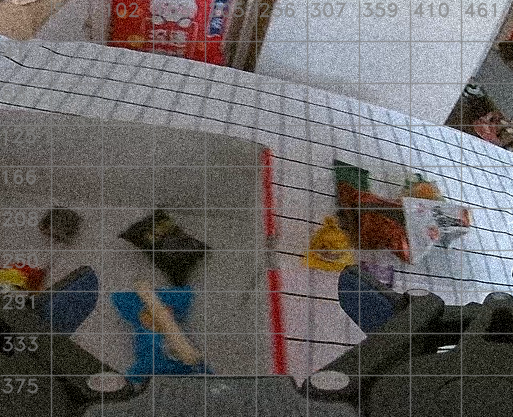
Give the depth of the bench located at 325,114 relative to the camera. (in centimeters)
56.7
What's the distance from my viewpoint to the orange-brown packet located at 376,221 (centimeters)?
38.8
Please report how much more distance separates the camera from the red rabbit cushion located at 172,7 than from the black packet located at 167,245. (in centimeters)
58.1
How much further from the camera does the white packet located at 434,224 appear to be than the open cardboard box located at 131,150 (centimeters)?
8.1
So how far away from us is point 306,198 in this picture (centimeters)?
44.6
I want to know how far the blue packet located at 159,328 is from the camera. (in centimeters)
27.1
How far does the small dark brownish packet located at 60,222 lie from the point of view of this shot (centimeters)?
31.9
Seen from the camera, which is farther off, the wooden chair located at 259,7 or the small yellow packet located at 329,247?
wooden chair
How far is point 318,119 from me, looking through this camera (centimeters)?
55.3
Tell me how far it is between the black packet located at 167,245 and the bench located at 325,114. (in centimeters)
35.0
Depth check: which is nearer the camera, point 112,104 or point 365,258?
point 365,258
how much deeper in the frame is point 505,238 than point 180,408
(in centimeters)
44.2
